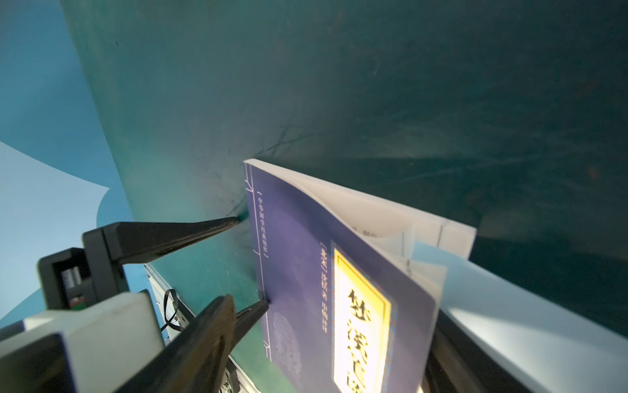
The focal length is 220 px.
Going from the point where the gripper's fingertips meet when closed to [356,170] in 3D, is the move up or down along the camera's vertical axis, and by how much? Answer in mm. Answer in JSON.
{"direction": "up", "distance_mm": 59}

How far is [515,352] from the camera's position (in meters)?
0.082

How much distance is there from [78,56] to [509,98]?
1.973 ft

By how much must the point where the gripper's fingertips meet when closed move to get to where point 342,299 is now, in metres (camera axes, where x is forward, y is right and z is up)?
(0.019, 0.015, -0.002)

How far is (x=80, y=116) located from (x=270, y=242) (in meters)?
0.500

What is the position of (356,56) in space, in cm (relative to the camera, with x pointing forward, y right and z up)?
(9.0, 1.8, 5.0)

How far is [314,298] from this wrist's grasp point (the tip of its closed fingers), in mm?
41

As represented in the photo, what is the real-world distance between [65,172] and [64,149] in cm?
4.2

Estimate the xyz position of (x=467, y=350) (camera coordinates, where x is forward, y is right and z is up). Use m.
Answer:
(0.066, 0.046, -0.045)

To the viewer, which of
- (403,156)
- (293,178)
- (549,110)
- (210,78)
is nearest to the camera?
(549,110)

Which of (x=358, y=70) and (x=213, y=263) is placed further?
(x=213, y=263)

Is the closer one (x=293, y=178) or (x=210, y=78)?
(x=293, y=178)

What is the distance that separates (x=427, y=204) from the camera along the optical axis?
3.49 inches

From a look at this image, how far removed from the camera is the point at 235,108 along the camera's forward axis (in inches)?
5.75

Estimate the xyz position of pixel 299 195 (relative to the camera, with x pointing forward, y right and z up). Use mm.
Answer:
(123, -8, -3)

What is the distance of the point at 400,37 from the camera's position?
7.9 cm

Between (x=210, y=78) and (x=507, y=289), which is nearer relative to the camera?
(x=507, y=289)

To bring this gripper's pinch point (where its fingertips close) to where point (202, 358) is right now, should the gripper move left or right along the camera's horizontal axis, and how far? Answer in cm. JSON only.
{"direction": "left", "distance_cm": 3.8}

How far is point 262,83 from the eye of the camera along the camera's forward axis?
125 mm

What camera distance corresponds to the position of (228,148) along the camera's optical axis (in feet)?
0.540

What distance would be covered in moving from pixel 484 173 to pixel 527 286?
0.039 m

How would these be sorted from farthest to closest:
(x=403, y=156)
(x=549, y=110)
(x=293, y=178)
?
(x=293, y=178) > (x=403, y=156) > (x=549, y=110)

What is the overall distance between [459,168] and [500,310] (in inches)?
2.05

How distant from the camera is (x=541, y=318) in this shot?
7.6 centimetres

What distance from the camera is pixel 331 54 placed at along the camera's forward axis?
0.096 meters

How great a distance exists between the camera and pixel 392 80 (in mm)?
84

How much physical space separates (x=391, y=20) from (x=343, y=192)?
6.6 cm
